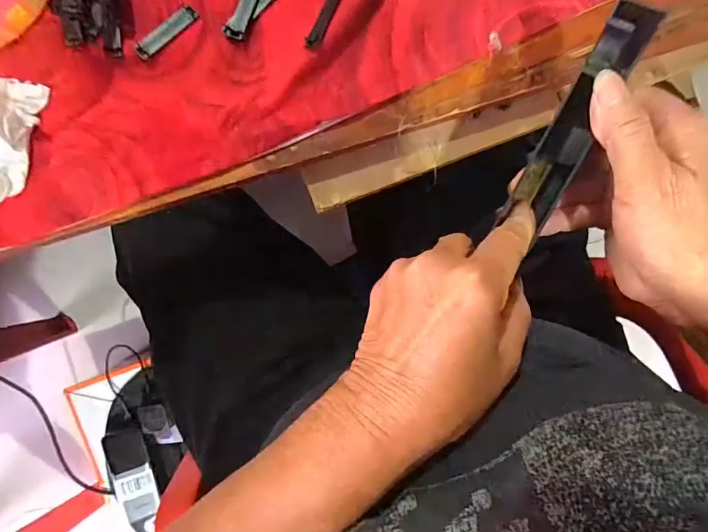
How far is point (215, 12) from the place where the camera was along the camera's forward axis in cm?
28.5

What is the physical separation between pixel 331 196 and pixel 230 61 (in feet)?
0.347

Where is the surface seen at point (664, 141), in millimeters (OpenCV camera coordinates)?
(150, -59, 206)

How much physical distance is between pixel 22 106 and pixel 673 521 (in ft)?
1.253

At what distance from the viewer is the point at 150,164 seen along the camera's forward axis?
281mm

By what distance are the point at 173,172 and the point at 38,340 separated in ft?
2.320

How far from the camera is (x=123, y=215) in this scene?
0.285 metres

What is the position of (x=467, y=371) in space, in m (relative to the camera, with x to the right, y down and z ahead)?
(0.052, 0.048, 0.189)

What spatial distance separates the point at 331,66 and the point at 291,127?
0.154ft

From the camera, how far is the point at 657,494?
0.153m

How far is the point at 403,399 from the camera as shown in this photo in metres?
0.187

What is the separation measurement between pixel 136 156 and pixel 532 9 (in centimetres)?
28.1

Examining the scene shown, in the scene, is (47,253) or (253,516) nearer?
(253,516)

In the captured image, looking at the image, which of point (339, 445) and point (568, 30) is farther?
point (568, 30)

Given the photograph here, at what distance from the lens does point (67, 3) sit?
0.895 feet

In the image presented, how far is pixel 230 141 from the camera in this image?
284 mm

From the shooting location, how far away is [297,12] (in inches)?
11.23

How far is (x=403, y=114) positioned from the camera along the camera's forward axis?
29.7 centimetres

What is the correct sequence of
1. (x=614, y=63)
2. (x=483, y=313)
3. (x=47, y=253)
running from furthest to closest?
(x=47, y=253)
(x=614, y=63)
(x=483, y=313)

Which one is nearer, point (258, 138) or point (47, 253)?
point (258, 138)

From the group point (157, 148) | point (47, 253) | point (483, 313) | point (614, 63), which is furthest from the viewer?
point (47, 253)

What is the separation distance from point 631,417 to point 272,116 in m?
0.258

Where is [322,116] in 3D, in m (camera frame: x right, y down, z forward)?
(-0.020, -0.098, 0.289)
